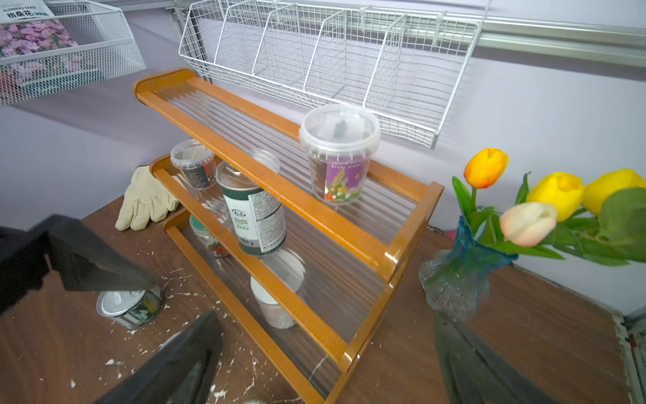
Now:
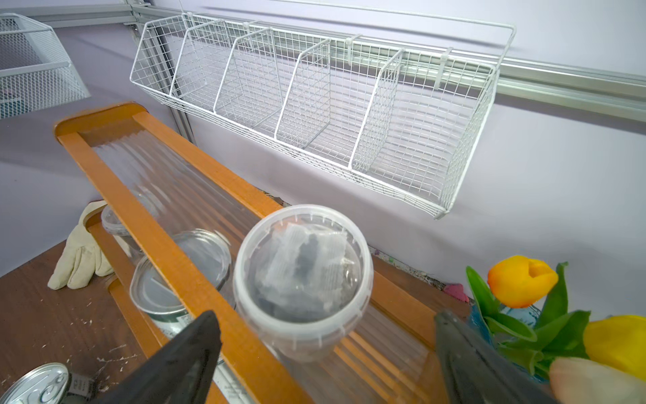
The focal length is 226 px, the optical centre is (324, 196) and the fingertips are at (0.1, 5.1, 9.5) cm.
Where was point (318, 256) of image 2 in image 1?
[346, 130]
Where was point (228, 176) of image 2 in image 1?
[271, 116]
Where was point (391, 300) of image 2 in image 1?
[393, 177]
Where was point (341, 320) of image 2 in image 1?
[364, 144]
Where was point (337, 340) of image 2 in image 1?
[361, 165]
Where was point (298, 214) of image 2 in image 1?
[333, 111]
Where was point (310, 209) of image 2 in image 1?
[340, 107]
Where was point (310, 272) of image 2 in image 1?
[342, 136]
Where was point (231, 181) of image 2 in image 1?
[274, 119]
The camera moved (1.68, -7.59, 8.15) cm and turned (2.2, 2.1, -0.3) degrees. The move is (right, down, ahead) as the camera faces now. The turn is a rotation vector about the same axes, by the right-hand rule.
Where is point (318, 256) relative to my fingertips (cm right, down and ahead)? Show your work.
In image 1: (346, 130)
Lens distortion: small, but non-square pixels can throw off triangulation
Depth by eye ≈ 11.3 cm
Right of the camera ≈ -0.3 cm
Down from the camera ≈ 2.8 cm
From the fingertips = (right, down, depth) − fingertips = (-0.3, 2.8, 11.3) − (0.1, 5.1, 9.5) = (-0.4, -2.3, 1.8) cm
Is that point where the fingertips would close? no
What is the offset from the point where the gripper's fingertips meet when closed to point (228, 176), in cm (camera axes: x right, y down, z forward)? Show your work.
In image 1: (271, 116)
Lens distortion: small, but non-square pixels can throw off triangulation
Depth by eye ≈ 25.1 cm
Right of the camera ≈ -10.7 cm
Down from the camera ≈ -2.0 cm
From the fingertips = (right, down, depth) − fingertips = (-10.7, -2.0, 25.1) − (0.1, 5.1, 9.5) = (-10.8, -7.1, 15.6) cm
Is that point where the fingertips would close? no
